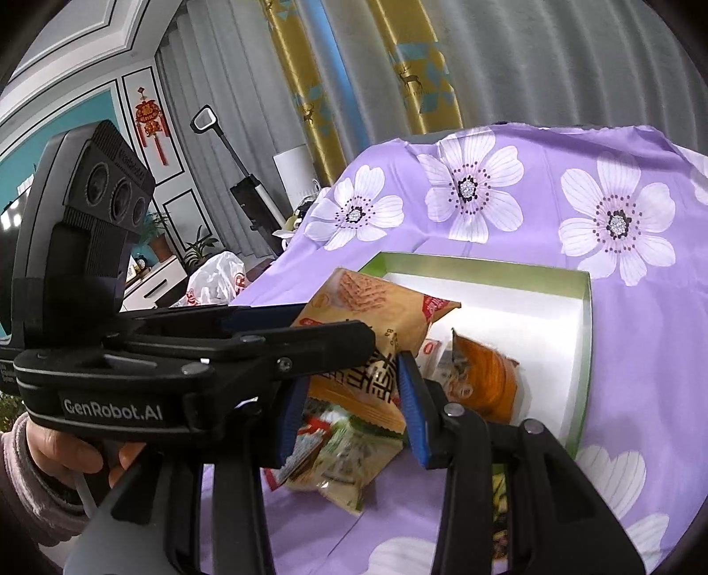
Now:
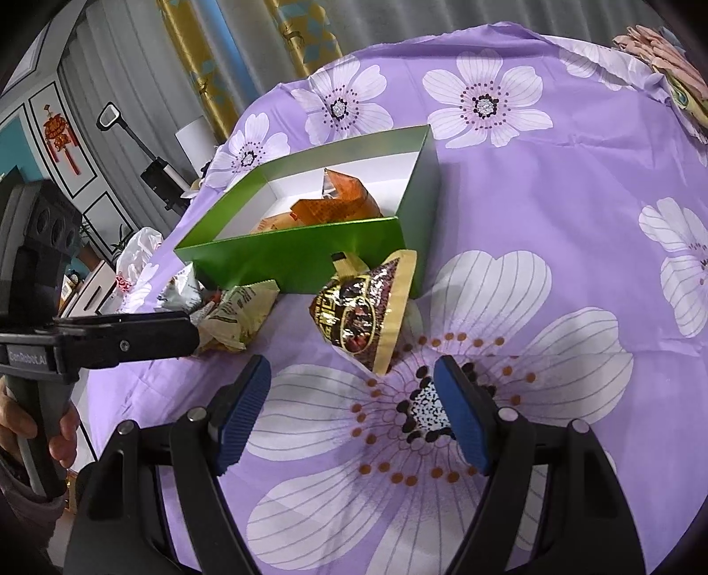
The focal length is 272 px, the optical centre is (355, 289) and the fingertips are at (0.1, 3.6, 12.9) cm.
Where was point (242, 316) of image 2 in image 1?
[359, 476]
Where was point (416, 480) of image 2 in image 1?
out of view
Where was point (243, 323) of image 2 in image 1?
[359, 481]
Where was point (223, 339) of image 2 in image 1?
[337, 501]
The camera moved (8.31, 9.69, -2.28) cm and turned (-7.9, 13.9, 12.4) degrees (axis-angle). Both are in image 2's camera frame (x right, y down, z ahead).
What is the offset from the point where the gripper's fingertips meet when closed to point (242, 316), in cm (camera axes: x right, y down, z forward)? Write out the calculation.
Match in image 1: (359, 476)
Lens distortion: too large to triangulate
Depth by eye ≈ 21.7 cm
Right of the camera ≈ -9.7 cm
Down from the camera ≈ 2.4 cm
Offset = (right, down, depth) − fingertips = (-9.7, 2.4, 21.7) − (0.1, 3.6, 12.9) = (-9.8, -1.2, 8.8) cm
Between the fingers? no
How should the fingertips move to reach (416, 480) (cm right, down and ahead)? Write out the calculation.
Match in image 1: out of view, so can't triangulate
Depth by eye ≈ 11.0 cm
Right of the camera ≈ 3.1 cm
Down from the camera ≈ 9.7 cm
Offset = (right, down, depth) − fingertips = (3.1, 9.7, 11.0) − (0.1, 3.6, 12.9) = (3.0, 6.1, -1.9) cm
Between the fingers? no
